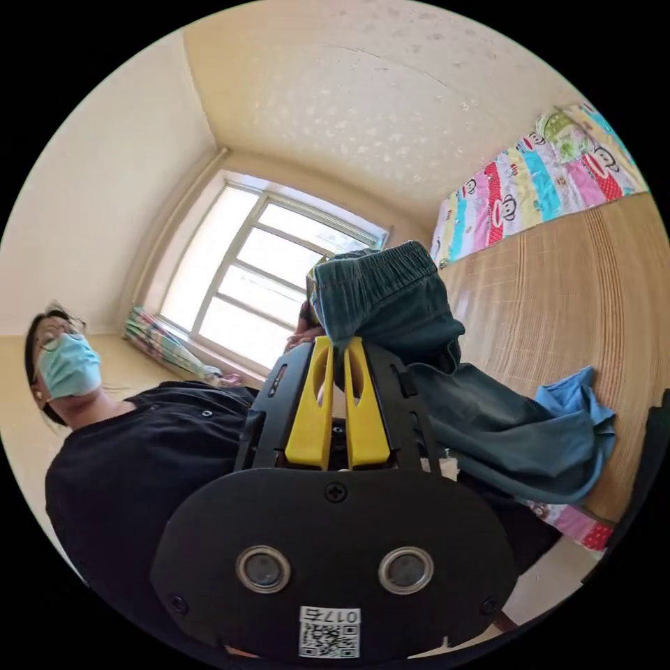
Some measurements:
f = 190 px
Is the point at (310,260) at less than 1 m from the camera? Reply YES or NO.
NO
